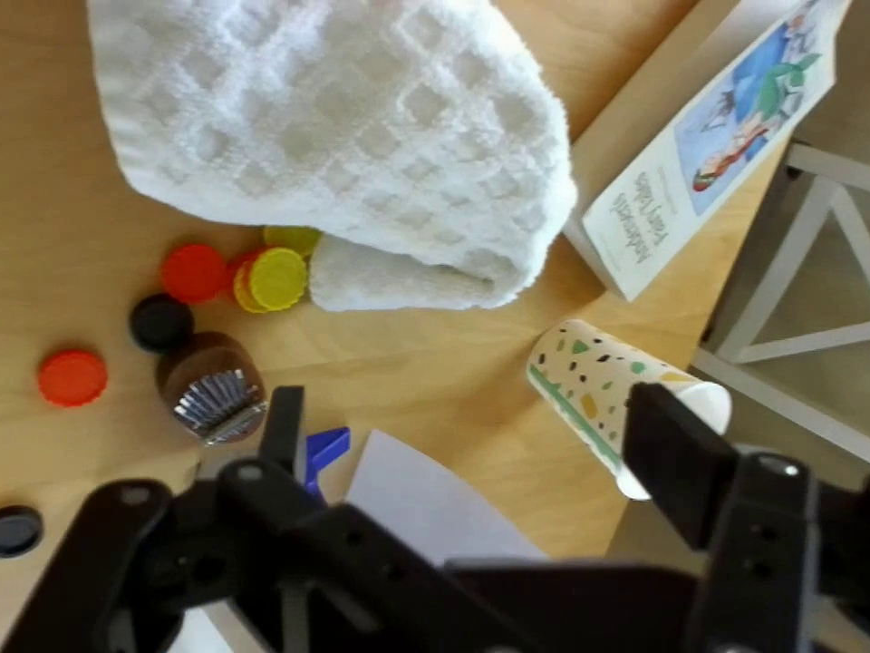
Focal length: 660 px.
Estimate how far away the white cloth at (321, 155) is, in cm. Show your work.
Physical size ≈ 17.2 cm
Opposite edges: (115, 155), (570, 155)
Size in pixels = 570 − 115 = 455 px
Depth = focal length × physical size / size in pixels = 660 × 17.2 / 455 = 24.9 cm
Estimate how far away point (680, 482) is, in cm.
13.6
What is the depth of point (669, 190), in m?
0.426
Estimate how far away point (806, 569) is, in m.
0.085
